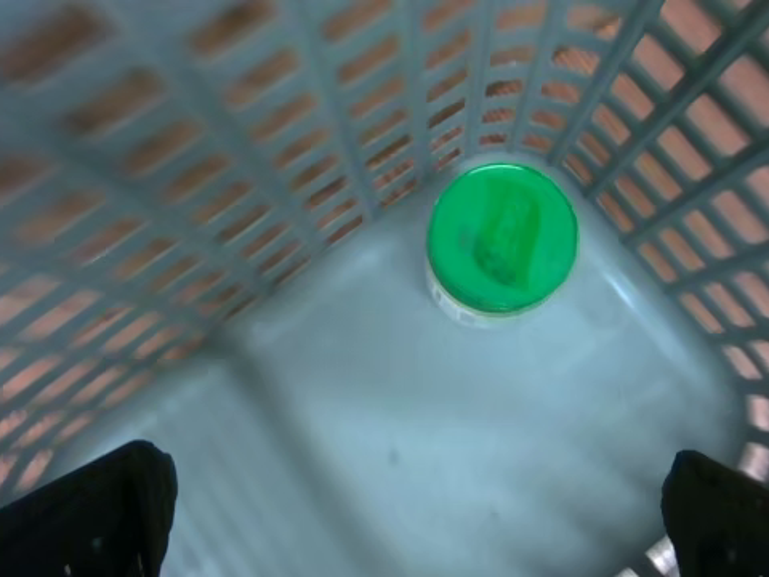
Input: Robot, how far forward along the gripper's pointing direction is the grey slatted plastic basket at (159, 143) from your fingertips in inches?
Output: Approx. 3.3 in
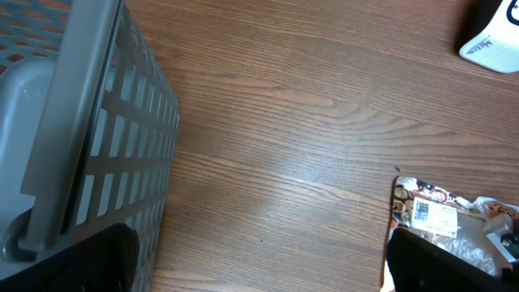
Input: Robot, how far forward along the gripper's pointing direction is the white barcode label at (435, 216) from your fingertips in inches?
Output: Approx. 8.7 in
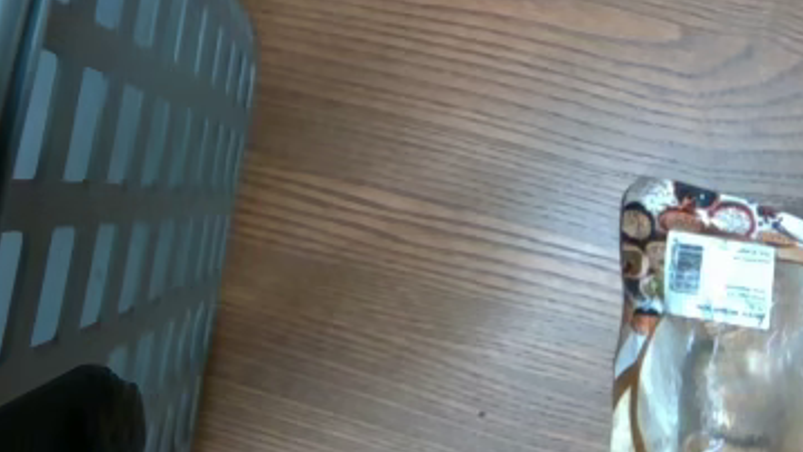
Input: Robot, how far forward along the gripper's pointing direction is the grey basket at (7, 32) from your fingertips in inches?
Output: Approx. 1.2 in
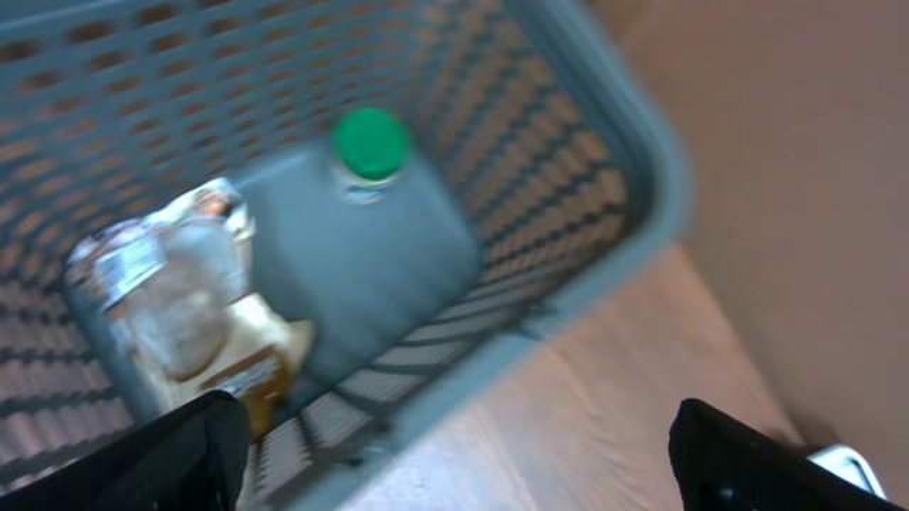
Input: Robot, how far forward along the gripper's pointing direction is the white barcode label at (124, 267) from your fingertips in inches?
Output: Approx. 10.5 in
